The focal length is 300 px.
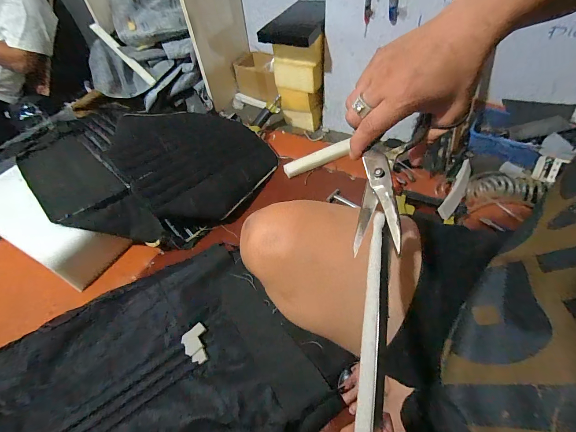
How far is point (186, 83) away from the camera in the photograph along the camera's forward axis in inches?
43.78

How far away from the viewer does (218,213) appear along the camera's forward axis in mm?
848

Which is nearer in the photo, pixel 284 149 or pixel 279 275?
pixel 279 275

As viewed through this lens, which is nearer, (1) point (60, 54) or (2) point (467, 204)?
(2) point (467, 204)

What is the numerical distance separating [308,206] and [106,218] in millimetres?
617

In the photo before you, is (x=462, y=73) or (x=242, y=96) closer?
(x=462, y=73)

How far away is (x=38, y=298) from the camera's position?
751 mm

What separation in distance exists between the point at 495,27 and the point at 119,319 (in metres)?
0.803

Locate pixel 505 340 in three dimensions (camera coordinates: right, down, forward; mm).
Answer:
(185, 106, 252)

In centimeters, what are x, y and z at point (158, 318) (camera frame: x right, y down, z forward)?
(-29.1, 23.1, 66.5)

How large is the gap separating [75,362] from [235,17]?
118.5 cm

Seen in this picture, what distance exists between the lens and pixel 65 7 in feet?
3.759

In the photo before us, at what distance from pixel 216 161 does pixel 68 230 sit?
397 millimetres

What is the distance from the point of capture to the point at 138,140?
787 mm

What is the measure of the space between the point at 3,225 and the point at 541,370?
41.80 inches

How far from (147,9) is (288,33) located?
0.646 m

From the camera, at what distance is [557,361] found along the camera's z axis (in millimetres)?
224

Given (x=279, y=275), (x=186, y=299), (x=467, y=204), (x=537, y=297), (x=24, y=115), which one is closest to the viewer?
(x=537, y=297)

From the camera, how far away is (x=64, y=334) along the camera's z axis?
651 millimetres

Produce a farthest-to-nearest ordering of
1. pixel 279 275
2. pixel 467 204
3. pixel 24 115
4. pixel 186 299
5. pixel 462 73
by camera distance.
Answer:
1. pixel 24 115
2. pixel 467 204
3. pixel 186 299
4. pixel 279 275
5. pixel 462 73

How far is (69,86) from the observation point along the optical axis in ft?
4.289

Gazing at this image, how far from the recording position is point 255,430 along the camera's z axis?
52.8 centimetres

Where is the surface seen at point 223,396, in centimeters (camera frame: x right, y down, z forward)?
(-12.4, 34.7, 56.9)
